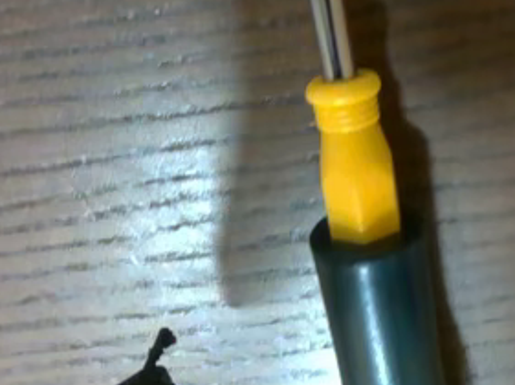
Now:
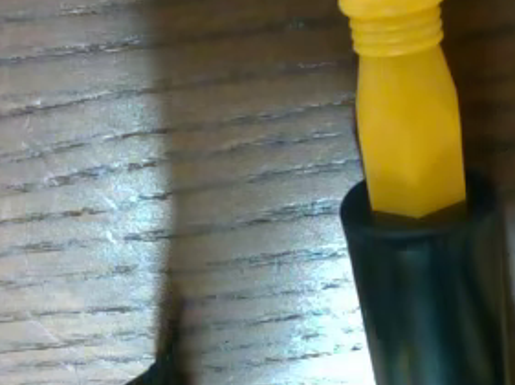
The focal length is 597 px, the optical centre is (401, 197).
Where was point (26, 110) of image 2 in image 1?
[73, 164]
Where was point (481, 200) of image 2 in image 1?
[412, 230]
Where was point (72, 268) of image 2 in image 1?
[103, 284]
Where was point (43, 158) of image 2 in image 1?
[84, 199]
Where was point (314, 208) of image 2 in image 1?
[292, 236]
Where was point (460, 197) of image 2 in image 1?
[396, 228]
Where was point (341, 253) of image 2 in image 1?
[312, 271]
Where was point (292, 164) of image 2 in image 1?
[275, 203]
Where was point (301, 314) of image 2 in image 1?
[283, 319]
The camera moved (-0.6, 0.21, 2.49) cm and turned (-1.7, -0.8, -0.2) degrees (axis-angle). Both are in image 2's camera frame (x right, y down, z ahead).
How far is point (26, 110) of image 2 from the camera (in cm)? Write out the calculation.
Same point in image 1: (73, 164)
Lens distortion: small
Without the rotation = (73, 164) rotated by (1.7, 0.8, 0.2) degrees = (83, 145)
Disparity in x = 83 − 26 = 57 px
Pixels from centre = 83 − 401 = -318 px
Depth = (focal length × move right − pixels from centre × move ahead) / disparity = (597 × (-0.6) − (-318) × 2.49) / 57 = (-358.2 − (-791.82)) / 57 = 433.62 / 57 = 7.6 cm
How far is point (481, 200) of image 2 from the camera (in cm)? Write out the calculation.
Same point in image 1: (412, 230)
Lens distortion: small
Without the rotation = (412, 230) rotated by (1.7, 0.8, 0.2) degrees = (420, 212)
Disparity in x = 420 − 481 = -61 px
Pixels from centre = 420 − 401 = 19 px
Depth = (focal length × move right − pixels from centre × move ahead) / disparity = (597 × (-0.6) − 19 × 2.49) / (-61) = (-358.2 − 47.31) / (-61) = -405.51 / (-61) = 6.6 cm
